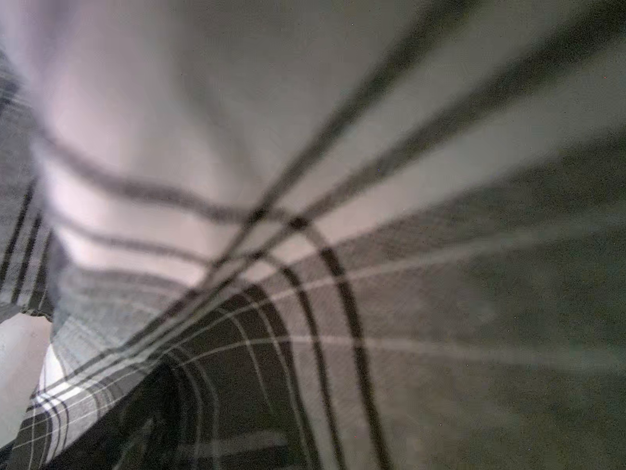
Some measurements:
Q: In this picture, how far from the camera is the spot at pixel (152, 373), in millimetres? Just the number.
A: 77
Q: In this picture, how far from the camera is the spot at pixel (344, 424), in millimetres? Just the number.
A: 73
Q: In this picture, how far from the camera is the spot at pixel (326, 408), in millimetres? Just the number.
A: 76
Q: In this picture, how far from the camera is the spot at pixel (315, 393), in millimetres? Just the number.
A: 78
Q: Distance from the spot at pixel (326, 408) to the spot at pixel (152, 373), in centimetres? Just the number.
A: 5.3
